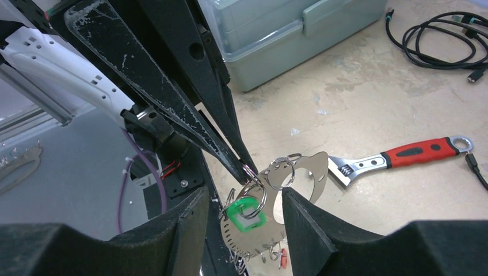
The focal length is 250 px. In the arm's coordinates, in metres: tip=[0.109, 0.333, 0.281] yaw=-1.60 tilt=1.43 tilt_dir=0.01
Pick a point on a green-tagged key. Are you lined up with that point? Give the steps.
Green-tagged key: at (246, 204)
Spot straight below the gripper: (253, 199)
Error right in the picture ≈ -0.004 m
Error up in the picture ≈ -0.003 m
Picture right, in the arm's axes = (cos(yaw), sin(yaw)) = (cos(-1.60), sin(-1.60)) = (-0.029, -1.000)
Picture up, in the arm's axes = (-sin(yaw), cos(yaw)) = (1.000, -0.029)
Move = error right × picture right + error up × picture up = -0.004 × (-0.029, -1.000) + (-0.003) × (1.000, -0.029) = (-0.003, 0.004) m
Target = tip + move = (0.109, 0.333) + (-0.003, 0.004) = (0.106, 0.337) m
Length of the move = √((-0.003)² + 0.004²) = 0.005 m
Lined up (within 0.02 m)? 0.005 < 0.02, so yes
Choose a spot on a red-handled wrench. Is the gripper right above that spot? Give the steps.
Red-handled wrench: at (424, 152)
Spot straight below the gripper: (253, 199)
Error right in the picture ≈ 0.229 m
Error up in the picture ≈ 0.147 m
Picture right, in the arm's axes = (cos(yaw), sin(yaw)) = (cos(-1.60), sin(-1.60)) = (-0.029, -1.000)
Picture up, in the arm's axes = (-sin(yaw), cos(yaw)) = (1.000, -0.029)
Move = error right × picture right + error up × picture up = 0.229 × (-0.029, -1.000) + 0.147 × (1.000, -0.029) = (0.140, -0.233) m
Target = tip + move = (0.109, 0.333) + (0.140, -0.233) = (0.249, 0.100) m
Length of the move = √(0.140² + (-0.233)²) = 0.272 m
Lined up (within 0.02 m)? 0.272 ≥ 0.02, so no
